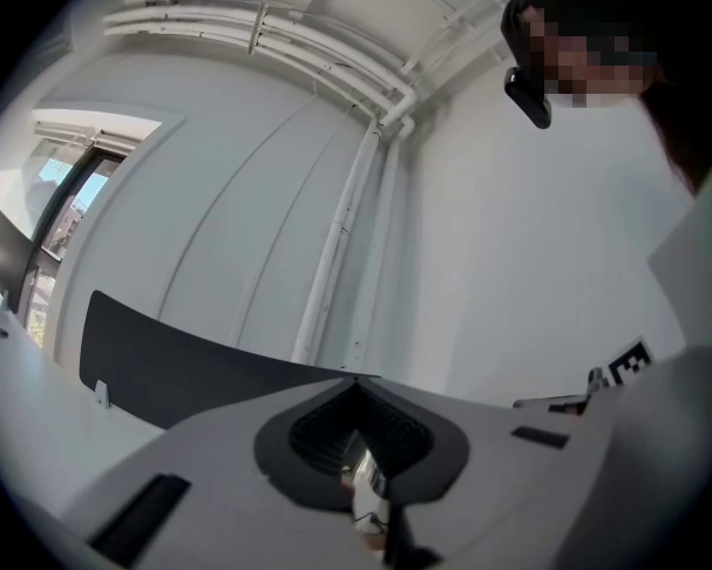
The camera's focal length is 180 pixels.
How far does the surface at 512,375 lie from the point of view of this shot? I need it in centimeters.
40.3
Distance to the surface at 460,171 exceeds distance to the surface at 440,330 by how much? I need it in centimeters.
18.7
Give the 3D distance separating the surface at 440,330 and the surface at 365,303. I need it in centimeters.
34.2
Find the depth of the surface at 365,303. I need it in centimeters.
73.8
Would you say the surface at 314,307 lies more than 28 centimeters from where the camera is?
yep
What's the depth to the surface at 212,375? I need it in centimeters.
28.2
Along the viewing direction, how far away is the surface at 400,265? I need it in centimeters.
103.7
